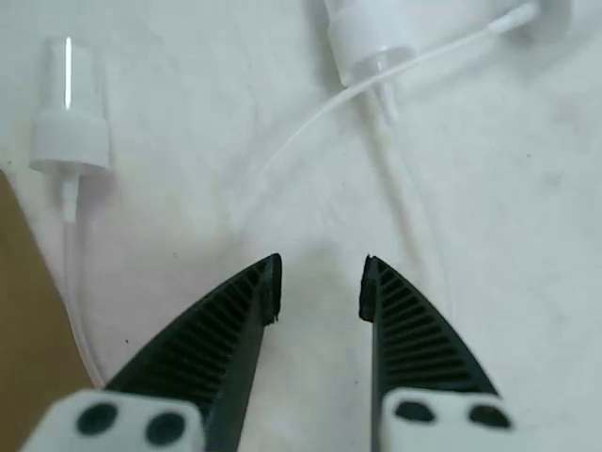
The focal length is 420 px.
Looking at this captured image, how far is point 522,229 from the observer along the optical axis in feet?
0.463

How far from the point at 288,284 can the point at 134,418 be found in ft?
0.264

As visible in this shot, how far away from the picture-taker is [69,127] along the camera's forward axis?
13.4 cm

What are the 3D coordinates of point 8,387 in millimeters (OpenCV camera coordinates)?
(-80, 43, 112)

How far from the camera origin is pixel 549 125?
14.2 cm

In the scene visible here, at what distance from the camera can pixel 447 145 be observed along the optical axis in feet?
0.473

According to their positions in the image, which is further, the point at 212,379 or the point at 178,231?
the point at 178,231

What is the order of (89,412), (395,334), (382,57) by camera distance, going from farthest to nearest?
(382,57) > (395,334) > (89,412)

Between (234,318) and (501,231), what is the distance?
3.65 inches

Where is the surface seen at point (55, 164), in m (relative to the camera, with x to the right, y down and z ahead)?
(-0.080, -0.019, 0.133)

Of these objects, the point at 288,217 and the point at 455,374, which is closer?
the point at 455,374

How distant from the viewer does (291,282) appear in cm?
14.7

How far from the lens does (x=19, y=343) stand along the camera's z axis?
0.405ft

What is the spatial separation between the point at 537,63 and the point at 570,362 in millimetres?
99

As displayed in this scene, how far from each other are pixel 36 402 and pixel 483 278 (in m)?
0.140

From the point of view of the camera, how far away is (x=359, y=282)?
14.5cm

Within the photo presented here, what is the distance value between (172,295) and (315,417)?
0.214ft

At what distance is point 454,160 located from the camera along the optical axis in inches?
5.66

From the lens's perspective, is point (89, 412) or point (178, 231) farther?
point (178, 231)

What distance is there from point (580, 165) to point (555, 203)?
0.015 m

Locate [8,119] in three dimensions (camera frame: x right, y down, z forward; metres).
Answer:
(-0.113, -0.040, 0.159)

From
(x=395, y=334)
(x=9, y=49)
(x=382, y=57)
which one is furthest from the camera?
(x=9, y=49)

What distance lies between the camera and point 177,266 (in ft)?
0.496
